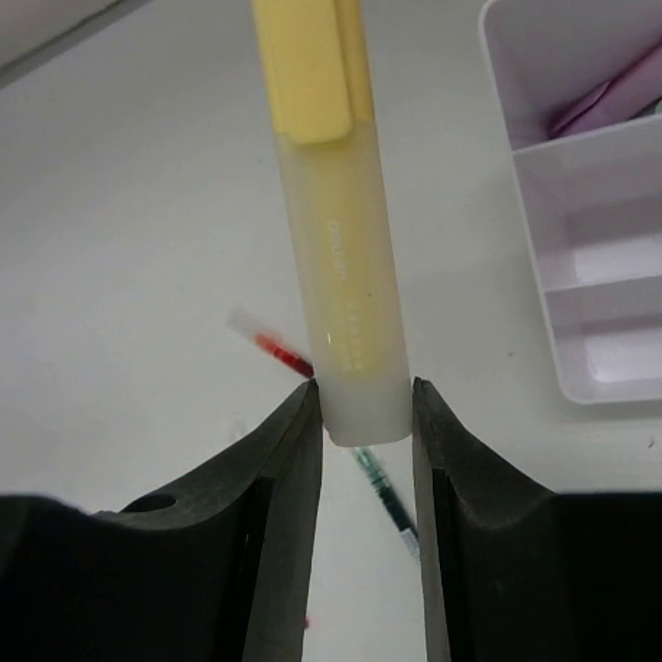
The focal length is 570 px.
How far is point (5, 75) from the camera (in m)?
0.549
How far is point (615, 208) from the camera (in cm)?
29.2
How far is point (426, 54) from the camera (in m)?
0.348
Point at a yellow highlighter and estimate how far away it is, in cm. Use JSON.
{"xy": [307, 9], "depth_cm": 11.8}
